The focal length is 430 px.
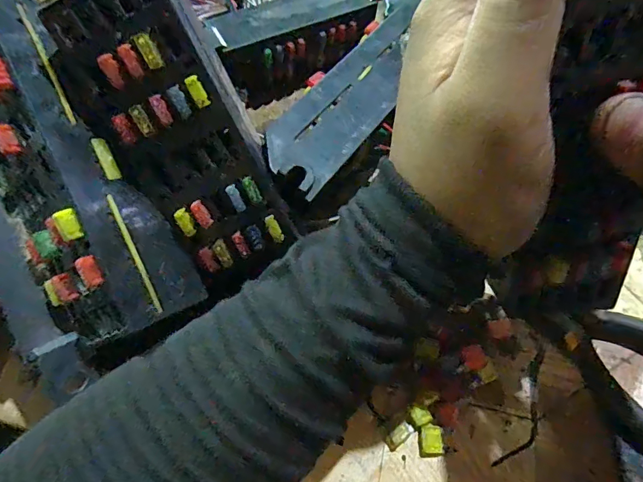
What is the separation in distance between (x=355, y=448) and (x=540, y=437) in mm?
84

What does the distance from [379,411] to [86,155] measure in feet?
0.548

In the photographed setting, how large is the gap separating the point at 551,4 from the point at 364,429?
0.573 feet

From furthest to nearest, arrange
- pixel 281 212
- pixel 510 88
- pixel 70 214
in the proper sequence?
pixel 281 212 > pixel 70 214 > pixel 510 88

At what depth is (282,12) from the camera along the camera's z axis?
282 millimetres

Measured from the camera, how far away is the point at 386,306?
13.7 centimetres

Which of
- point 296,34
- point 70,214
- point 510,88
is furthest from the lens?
point 296,34

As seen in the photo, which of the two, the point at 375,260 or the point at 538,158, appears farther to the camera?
the point at 375,260

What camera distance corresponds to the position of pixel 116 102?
0.158m

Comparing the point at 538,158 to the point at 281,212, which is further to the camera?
the point at 281,212

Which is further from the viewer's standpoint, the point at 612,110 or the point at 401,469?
the point at 401,469

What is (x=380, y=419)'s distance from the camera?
198 millimetres

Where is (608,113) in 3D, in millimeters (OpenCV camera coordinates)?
(79, -35, 119)

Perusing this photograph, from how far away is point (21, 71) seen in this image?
155 millimetres

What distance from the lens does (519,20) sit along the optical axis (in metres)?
0.098

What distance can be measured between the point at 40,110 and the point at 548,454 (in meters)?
0.253

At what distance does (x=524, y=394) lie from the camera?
0.203 metres

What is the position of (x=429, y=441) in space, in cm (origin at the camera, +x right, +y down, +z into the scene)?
(4.8, 9.0, 19.0)

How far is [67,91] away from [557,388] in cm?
25.0

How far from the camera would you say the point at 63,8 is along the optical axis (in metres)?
0.148

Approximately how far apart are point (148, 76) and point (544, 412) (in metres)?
0.221

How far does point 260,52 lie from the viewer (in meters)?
0.273

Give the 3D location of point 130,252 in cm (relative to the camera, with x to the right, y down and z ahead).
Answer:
(-7.5, 0.5, 16.5)
